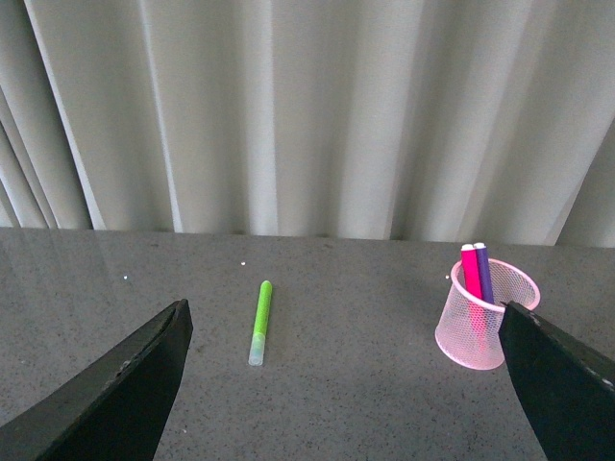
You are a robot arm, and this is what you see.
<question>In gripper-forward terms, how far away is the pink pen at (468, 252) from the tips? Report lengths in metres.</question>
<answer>roughly 0.252 m</answer>
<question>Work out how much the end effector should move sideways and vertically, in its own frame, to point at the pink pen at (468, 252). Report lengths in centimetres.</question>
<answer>right by 15.6 cm, down by 14.0 cm</answer>
